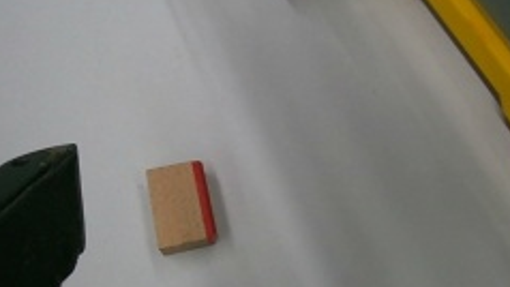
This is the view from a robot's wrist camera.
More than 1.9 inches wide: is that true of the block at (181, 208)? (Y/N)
N
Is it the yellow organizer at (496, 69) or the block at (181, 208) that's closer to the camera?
The block sits closer.
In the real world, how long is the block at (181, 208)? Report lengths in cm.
3.7 centimetres end to end.
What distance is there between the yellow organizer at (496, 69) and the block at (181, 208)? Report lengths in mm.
Around 168 millimetres.
